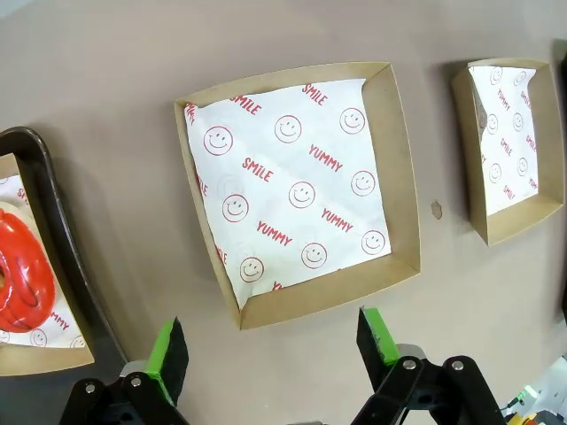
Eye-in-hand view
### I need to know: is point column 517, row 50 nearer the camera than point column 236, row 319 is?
no

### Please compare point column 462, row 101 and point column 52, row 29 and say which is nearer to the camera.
point column 52, row 29

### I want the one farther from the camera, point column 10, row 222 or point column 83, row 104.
point column 83, row 104

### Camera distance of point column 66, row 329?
19.1 cm

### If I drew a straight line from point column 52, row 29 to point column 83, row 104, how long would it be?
6.8 cm

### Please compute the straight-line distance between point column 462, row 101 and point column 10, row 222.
32.2 cm

